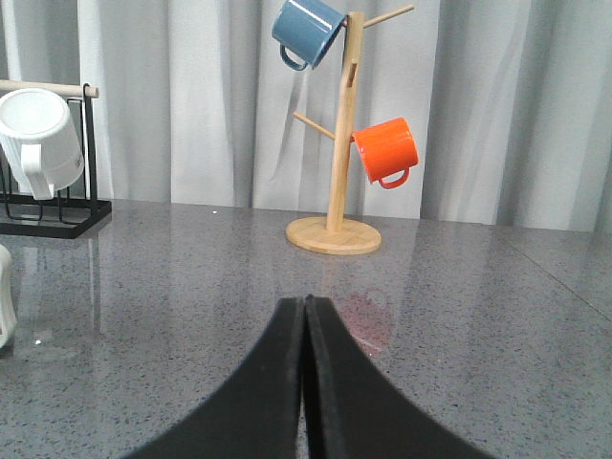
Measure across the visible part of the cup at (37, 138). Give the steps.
Real size ≈ 12.2 cm
Endpoints: (23, 89), (54, 192)
Size in pixels = √((54 - 23)² + (192 - 89)²) = 108 px
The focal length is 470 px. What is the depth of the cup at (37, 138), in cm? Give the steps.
Depth = focal length · real size / size in pixels = 470 · 12.2 / 108 = 53.1 cm
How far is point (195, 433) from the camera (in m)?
0.061
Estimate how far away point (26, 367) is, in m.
0.326
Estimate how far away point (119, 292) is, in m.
0.443
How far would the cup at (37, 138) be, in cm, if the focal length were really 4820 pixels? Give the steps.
Depth = focal length · real size / size in pixels = 4820 · 12.2 / 108 = 544.5 cm
